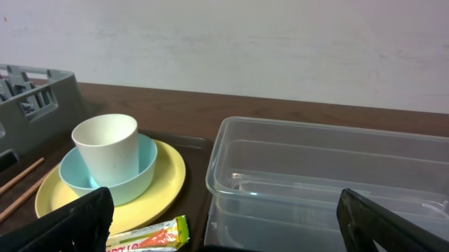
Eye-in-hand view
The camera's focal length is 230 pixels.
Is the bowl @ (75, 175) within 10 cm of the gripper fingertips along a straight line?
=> no
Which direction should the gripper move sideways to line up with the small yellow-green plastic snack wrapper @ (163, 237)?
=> left
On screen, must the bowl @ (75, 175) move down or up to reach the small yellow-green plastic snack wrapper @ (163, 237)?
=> down
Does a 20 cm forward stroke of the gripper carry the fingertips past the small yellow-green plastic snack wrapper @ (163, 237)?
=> yes
